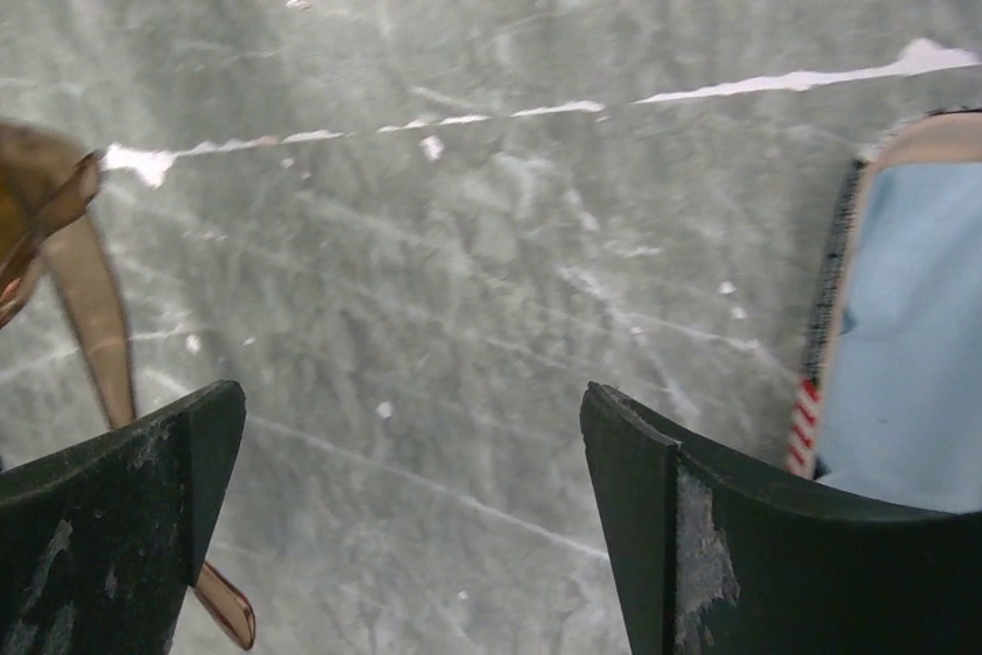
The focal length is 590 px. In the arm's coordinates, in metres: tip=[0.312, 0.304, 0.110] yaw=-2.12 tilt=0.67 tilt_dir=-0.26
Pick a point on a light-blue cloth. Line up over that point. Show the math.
Light-blue cloth: pixel (910, 422)
Spot straight below the gripper: (473, 316)
Offset right in the image ≈ 0.155 m
Offset up in the image ≈ -0.027 m
Image right, in the arm's axes = (cos(yaw), sin(yaw)) = (cos(-2.12), sin(-2.12)) = (-0.522, -0.853)
Image up, in the arm's axes = (-sin(yaw), cos(yaw)) = (0.853, -0.522)
Move = offset right × image right + offset up × image up = 0.155 × (-0.522, -0.853) + (-0.027) × (0.853, -0.522) = (-0.104, -0.118) m
New position = tip + move = (0.312, 0.304) + (-0.104, -0.118) = (0.208, 0.186) m
Length of the move = √((-0.104)² + (-0.118)²) = 0.157 m
Lined up to begin with (within 0.02 m)? 0.157 ≥ 0.02, so no
